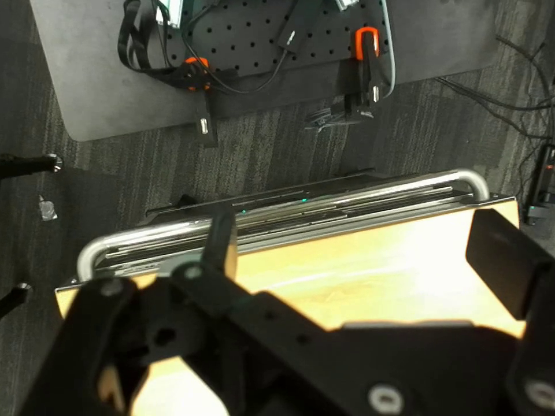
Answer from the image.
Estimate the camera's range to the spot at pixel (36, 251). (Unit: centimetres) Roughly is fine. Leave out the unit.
151
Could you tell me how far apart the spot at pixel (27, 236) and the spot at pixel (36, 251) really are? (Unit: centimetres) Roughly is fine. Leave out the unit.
6
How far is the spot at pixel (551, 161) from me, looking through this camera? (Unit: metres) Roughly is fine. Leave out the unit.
1.56
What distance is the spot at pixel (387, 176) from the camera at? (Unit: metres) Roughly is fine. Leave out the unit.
1.54
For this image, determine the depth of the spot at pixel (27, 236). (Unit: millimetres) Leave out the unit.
1494
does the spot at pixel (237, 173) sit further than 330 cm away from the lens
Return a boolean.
false
